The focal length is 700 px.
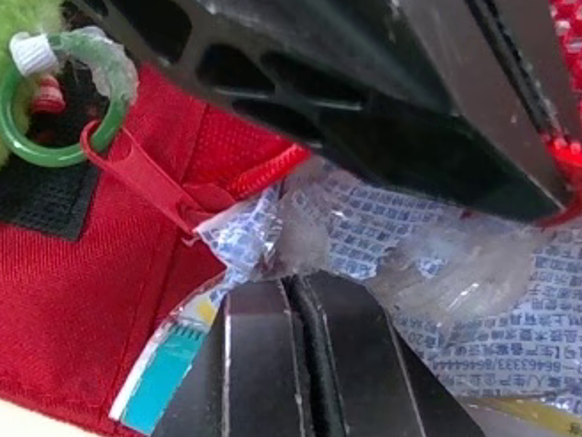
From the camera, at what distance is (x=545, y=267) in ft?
0.334

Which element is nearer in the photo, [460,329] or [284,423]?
[284,423]

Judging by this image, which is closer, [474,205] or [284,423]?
[284,423]

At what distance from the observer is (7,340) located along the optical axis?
0.149 m

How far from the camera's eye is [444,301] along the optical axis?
0.341ft

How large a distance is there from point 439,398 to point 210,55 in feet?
0.157

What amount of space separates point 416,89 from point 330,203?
0.142 ft

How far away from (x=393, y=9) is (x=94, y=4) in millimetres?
46

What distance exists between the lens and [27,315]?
15.0 cm

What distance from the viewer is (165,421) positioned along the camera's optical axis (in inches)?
2.58

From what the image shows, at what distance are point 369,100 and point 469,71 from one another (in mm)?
11

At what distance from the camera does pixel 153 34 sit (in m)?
0.090

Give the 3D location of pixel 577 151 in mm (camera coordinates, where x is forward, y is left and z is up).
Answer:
(89, -35, 8)

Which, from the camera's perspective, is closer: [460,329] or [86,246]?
[460,329]

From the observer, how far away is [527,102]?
0.277ft

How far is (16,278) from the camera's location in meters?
0.154

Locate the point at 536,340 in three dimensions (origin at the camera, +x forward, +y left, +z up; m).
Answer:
(0.098, -0.034, -0.017)
